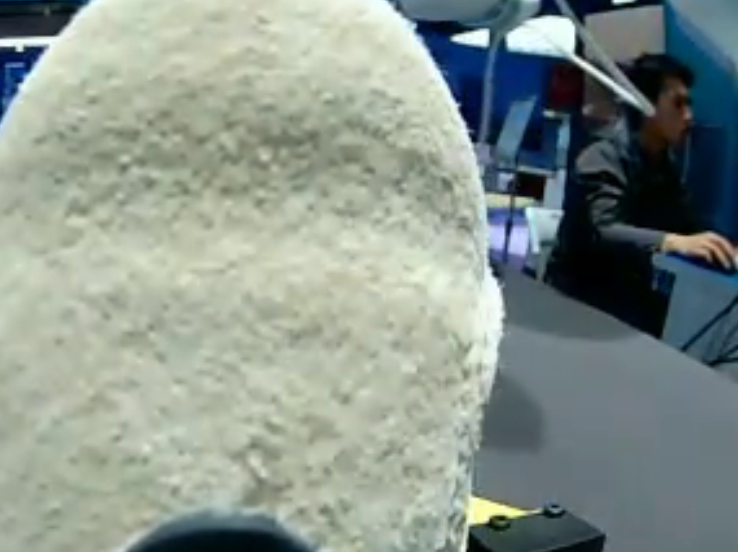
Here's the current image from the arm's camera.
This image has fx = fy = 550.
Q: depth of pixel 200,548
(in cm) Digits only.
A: 4.4
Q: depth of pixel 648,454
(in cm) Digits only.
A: 21.4
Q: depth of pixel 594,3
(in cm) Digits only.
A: 429.5
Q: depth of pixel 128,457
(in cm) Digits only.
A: 4.5
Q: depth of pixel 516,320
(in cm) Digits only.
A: 38.8
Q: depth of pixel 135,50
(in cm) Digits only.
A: 4.8
